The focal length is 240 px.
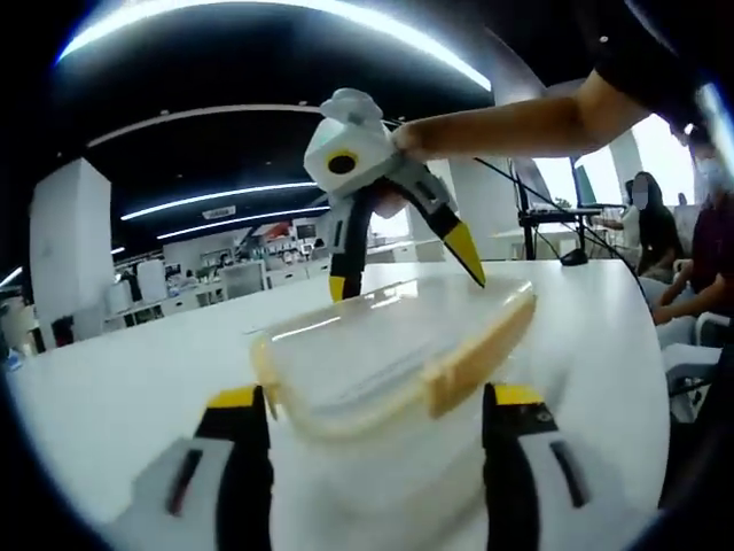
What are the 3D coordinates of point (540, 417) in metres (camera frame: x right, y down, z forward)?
(0.061, 0.052, 0.059)

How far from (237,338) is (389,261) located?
9.620 feet

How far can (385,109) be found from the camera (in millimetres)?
2919

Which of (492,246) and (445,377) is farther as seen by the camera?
(492,246)

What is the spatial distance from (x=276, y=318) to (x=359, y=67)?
8.938ft

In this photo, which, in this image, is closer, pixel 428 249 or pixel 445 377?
pixel 445 377

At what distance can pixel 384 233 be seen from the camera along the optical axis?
5.854 meters

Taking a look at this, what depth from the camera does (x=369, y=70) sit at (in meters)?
1.992

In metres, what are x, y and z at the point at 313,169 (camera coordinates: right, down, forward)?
(-0.052, -0.094, 0.197)

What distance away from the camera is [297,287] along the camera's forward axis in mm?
940

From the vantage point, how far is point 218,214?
200.43 inches

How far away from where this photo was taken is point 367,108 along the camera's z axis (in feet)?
0.579

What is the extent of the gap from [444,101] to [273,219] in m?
4.656

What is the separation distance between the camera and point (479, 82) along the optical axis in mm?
2017

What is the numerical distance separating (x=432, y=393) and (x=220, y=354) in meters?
0.385

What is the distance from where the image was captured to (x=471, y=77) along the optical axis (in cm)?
194.9

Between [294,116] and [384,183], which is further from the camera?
[294,116]
